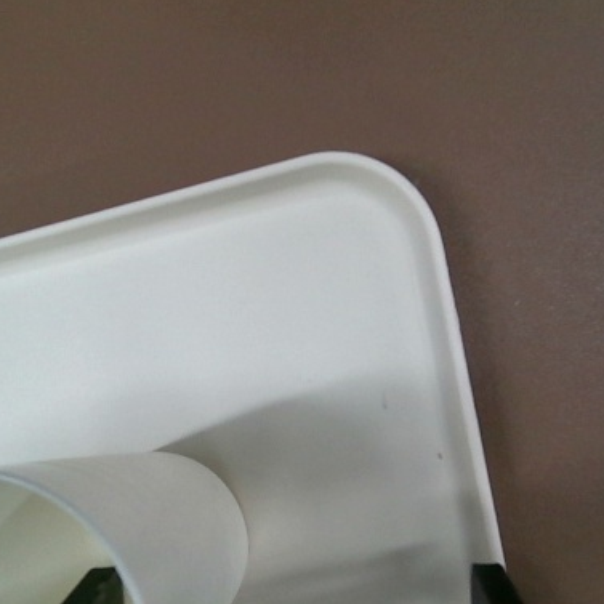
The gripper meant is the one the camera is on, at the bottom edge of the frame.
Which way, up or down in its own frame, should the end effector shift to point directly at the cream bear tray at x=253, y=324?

up

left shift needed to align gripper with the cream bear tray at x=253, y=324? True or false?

true

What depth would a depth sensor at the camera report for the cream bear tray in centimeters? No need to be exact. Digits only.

18

